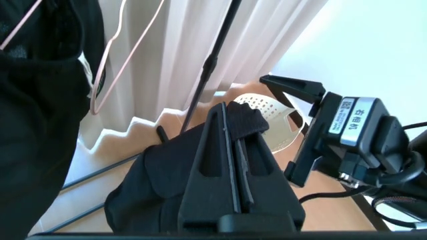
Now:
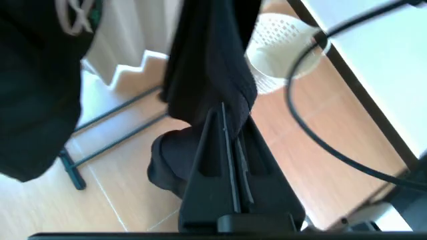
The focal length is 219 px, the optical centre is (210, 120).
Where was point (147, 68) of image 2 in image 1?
[132, 133]
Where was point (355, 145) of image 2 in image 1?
[336, 220]
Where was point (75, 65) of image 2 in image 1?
[71, 133]
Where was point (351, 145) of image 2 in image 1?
[333, 220]
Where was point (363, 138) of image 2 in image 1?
[343, 213]
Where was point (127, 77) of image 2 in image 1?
[110, 142]
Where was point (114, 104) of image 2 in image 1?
[92, 169]
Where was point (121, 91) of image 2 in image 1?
[101, 155]
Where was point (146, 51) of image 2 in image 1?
[134, 118]
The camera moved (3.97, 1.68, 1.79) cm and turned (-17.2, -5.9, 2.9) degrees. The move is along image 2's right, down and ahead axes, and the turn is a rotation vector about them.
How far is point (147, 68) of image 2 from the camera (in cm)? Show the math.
In image 1: (132, 133)
Lens distortion: small
Without the rotation = (132, 133) rotated by (17.2, 5.9, -2.9) degrees = (154, 70)
Disparity in x = 154 − 147 = 7 px, too small to triangulate
Depth ≈ 127.7 cm
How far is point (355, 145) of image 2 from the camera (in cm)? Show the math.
In image 1: (336, 220)
Lens distortion: small
Without the rotation = (336, 220) rotated by (17.2, 5.9, -2.9) degrees = (359, 145)
Disparity in x = 359 − 355 = 4 px, too small to triangulate
Depth ≈ 141.1 cm
